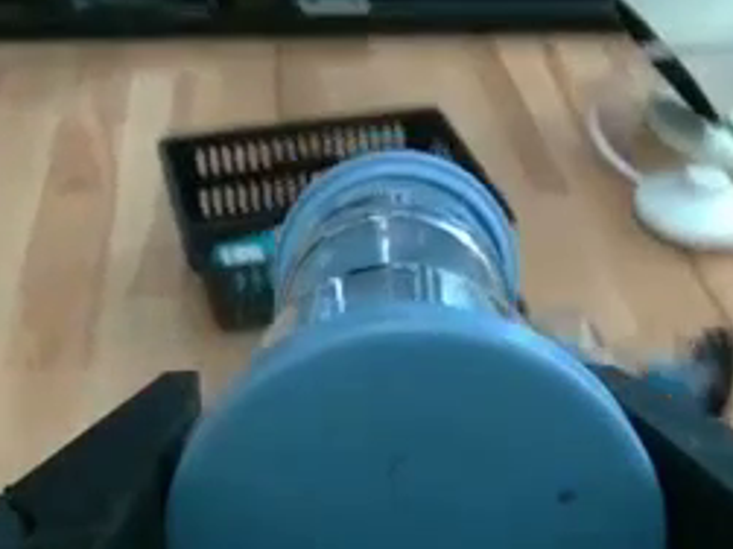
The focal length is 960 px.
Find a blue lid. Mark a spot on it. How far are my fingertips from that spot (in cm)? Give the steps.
Where the fingertips would meet: at (408, 420), depth ≈ 10.9 cm
Blue lid: at (416, 512), depth ≈ 8.0 cm
Forward = object depth - fingertip depth = 8.0 - 10.9 = -2.9 cm
Right of the fingertips ≈ -0.2 cm
Down from the fingertips ≈ 0.3 cm
Straight-line distance = √(forward² + right² + down²) = √((-2.9)² + (-0.2)² + 0.3²) = 2.9 cm
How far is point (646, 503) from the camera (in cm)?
8.0
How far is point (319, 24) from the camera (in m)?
0.698
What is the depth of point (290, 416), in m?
0.078
